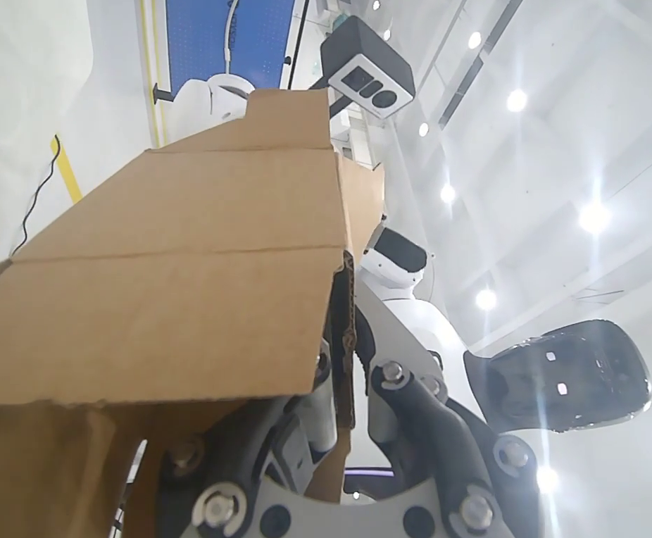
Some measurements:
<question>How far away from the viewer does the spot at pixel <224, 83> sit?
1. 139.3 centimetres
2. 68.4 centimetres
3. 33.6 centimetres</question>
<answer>3</answer>
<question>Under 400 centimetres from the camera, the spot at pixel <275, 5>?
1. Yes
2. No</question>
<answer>1</answer>
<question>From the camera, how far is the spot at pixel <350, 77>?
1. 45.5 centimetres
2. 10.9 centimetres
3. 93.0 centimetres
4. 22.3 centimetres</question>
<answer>4</answer>
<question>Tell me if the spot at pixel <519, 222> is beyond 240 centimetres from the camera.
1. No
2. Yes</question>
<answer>2</answer>
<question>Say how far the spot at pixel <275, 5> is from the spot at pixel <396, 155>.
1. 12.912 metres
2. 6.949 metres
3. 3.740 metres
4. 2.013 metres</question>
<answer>3</answer>
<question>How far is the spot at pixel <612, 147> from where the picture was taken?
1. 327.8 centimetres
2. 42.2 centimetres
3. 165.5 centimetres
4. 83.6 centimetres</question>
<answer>1</answer>
